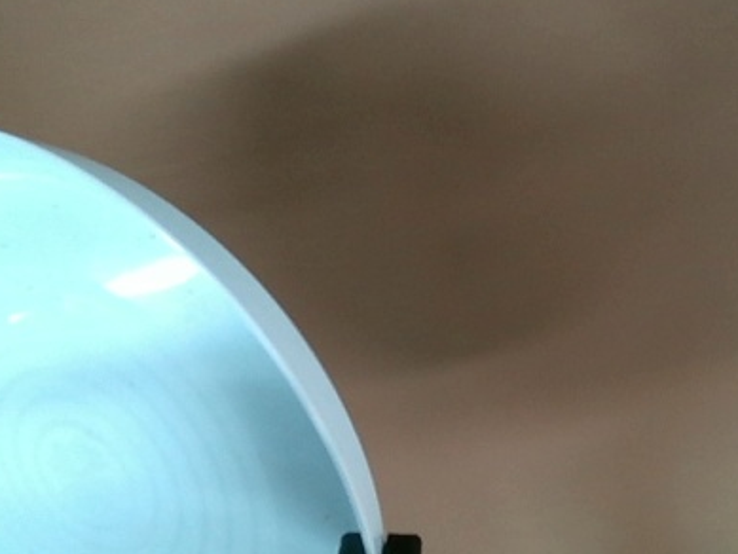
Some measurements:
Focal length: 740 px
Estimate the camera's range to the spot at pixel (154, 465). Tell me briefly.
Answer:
It's 18.7 cm away.
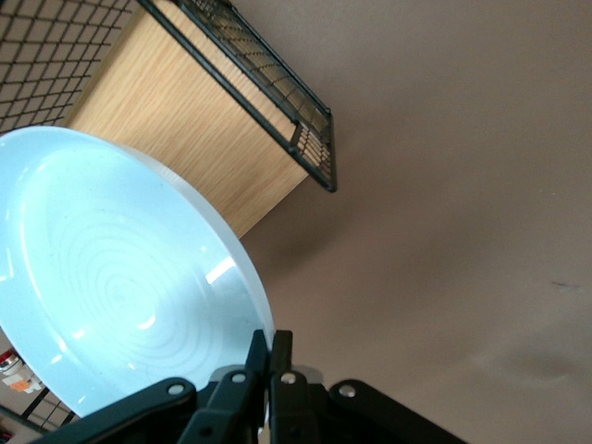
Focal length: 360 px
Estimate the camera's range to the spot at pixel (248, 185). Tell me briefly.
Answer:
It's 27.0 cm away.
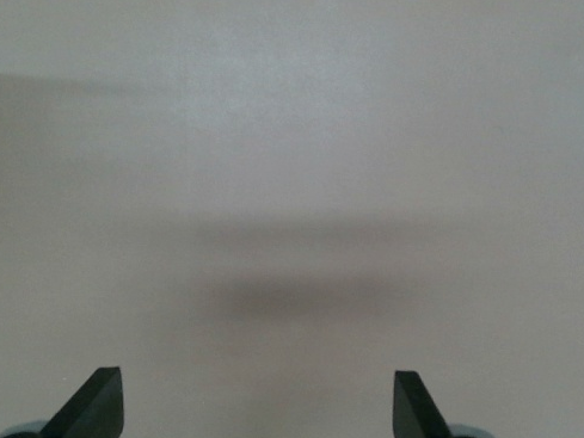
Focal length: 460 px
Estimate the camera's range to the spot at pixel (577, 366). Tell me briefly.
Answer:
It's 60.2 cm away.
